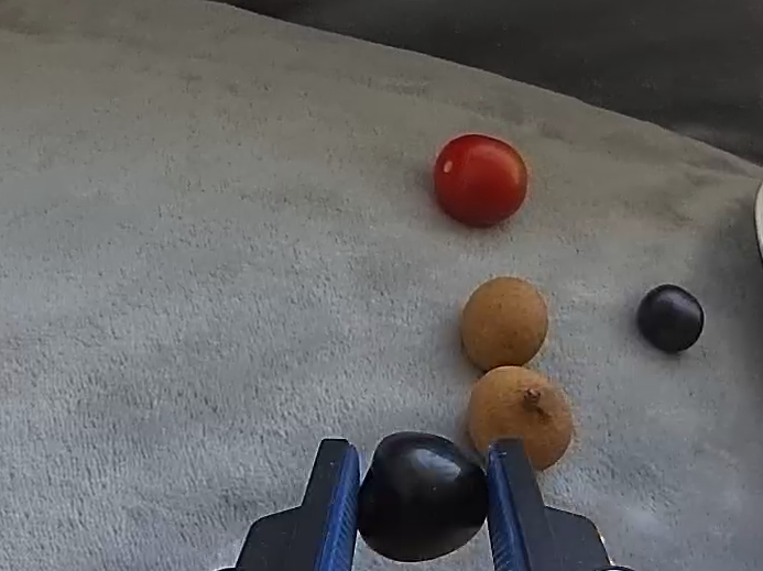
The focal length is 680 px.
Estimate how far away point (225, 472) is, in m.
0.149
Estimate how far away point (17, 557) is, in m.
0.116
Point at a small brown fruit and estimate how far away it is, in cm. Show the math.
Position in the image: (524, 405)
Edge pixels: (469, 401), (572, 429)
Apparent size = sqrt((572 - 469)**2 + (429 - 401)**2) = 107 px
Actual size ~ 2.7 cm
Depth = focal length * actual size / apparent size = 680 * 2.7 / 107 = 17.2 cm
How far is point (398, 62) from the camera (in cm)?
28.1
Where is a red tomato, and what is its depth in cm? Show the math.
Position in the image: (481, 176)
Edge pixels: (433, 180), (527, 180)
Apparent size = 527 - 433 = 94 px
Actual size ~ 3.3 cm
Depth = focal length * actual size / apparent size = 680 * 3.3 / 94 = 23.9 cm
